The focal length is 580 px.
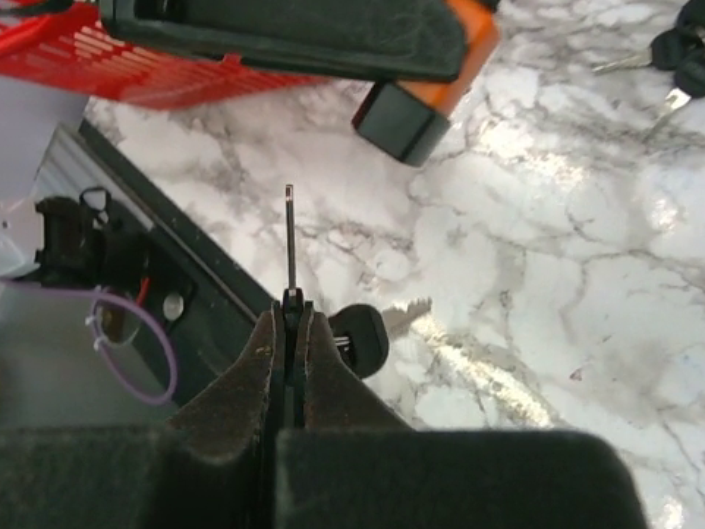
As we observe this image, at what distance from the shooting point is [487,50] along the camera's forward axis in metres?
0.146

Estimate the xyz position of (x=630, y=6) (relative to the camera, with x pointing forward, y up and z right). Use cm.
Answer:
(39.3, 17.6, 19.0)

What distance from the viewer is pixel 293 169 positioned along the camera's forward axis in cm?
54.4

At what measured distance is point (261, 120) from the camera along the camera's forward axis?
1.882 ft

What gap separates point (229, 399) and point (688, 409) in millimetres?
352

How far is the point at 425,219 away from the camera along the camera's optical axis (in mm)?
462

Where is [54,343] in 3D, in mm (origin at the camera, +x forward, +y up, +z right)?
(738, -104, -392)

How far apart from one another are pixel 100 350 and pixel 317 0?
63.3 cm

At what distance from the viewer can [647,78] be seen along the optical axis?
15.09 inches

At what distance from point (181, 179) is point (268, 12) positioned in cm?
52.5

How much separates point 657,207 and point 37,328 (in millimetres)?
748

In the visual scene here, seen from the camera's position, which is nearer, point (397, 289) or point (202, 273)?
point (397, 289)

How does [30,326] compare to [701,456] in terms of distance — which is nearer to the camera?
[701,456]

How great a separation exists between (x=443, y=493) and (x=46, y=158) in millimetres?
908

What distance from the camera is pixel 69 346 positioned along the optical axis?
71.7 cm

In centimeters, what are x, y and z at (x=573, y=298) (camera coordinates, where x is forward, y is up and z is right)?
(39.5, -2.2, 14.8)

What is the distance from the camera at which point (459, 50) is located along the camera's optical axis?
0.441 ft

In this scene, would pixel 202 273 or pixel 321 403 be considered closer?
pixel 321 403

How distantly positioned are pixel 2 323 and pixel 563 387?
785mm

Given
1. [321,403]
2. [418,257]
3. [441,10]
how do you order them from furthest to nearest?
1. [418,257]
2. [441,10]
3. [321,403]

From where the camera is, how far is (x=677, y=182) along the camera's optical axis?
36.8cm

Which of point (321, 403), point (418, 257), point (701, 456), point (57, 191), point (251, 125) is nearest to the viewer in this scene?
point (321, 403)

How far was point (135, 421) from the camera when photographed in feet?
2.064
